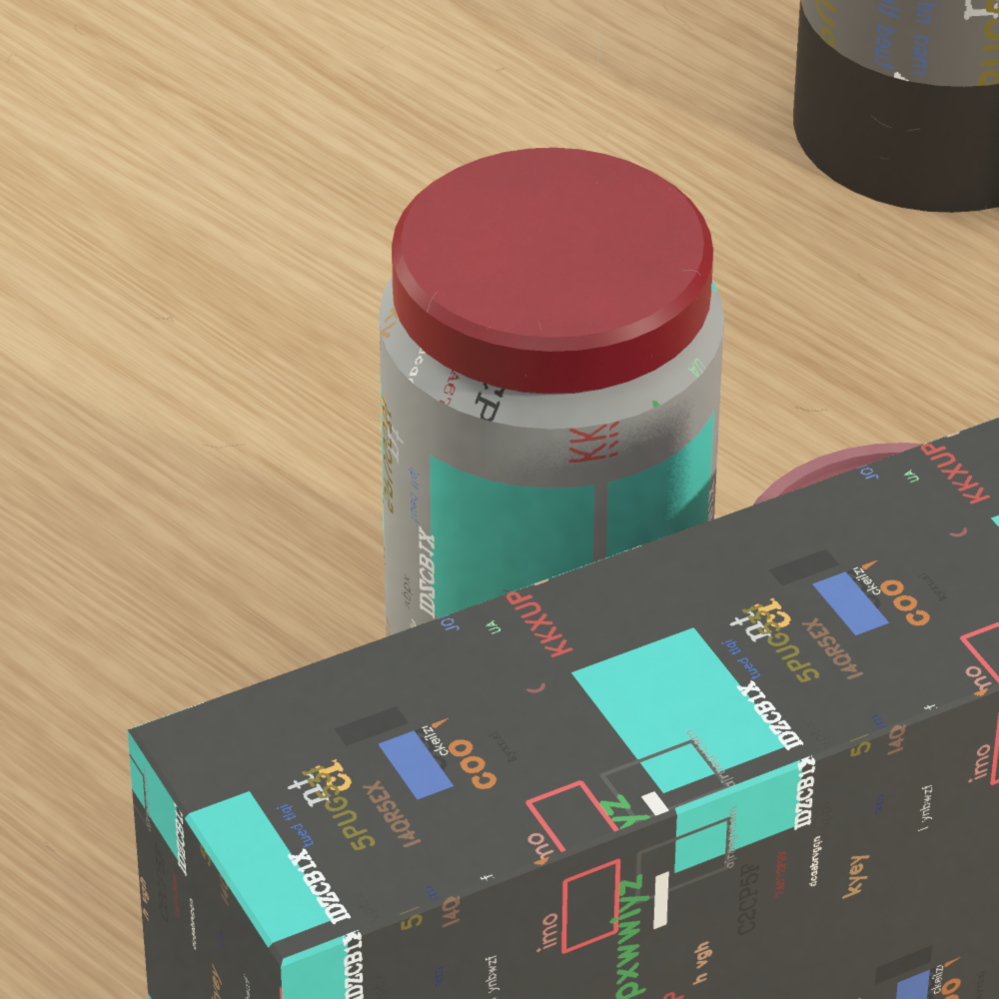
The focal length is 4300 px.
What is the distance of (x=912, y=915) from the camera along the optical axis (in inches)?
30.33

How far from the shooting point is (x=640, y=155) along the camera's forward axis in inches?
43.89

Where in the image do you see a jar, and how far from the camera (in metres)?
[542,376], 0.859 metres

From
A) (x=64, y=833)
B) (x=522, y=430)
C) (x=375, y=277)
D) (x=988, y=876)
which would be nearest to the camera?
(x=988, y=876)

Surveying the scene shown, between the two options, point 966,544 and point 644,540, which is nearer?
point 966,544

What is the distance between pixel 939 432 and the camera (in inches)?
40.73

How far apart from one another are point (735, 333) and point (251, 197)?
0.437 feet

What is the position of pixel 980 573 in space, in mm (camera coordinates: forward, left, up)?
(762, -85, -13)

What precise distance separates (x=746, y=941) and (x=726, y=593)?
2.41 inches

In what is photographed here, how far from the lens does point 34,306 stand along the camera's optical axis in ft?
3.506

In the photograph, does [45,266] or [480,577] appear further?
[45,266]

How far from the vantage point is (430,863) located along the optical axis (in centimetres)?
71.0

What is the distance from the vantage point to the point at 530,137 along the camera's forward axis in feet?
3.676

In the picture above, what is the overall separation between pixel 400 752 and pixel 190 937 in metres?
0.050

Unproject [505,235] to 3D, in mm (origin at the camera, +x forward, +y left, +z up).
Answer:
(879, -1, 54)

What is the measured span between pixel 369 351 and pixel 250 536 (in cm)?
7.2

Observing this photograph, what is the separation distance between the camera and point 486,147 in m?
1.117

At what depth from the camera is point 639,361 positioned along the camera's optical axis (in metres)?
0.863
